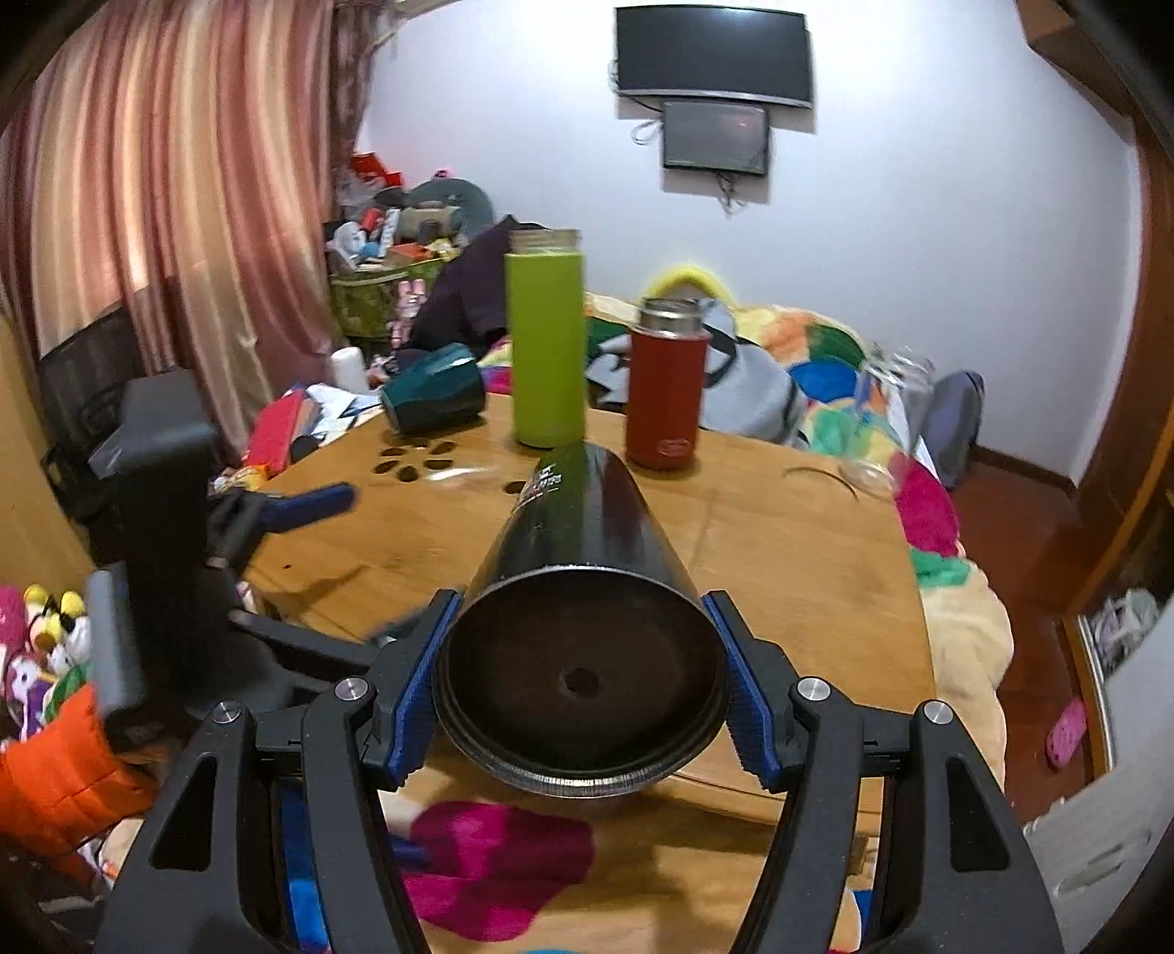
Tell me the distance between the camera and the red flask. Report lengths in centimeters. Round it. Depth: 30 cm.
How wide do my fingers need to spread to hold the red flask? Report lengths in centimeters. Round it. I'd estimate 5 cm.
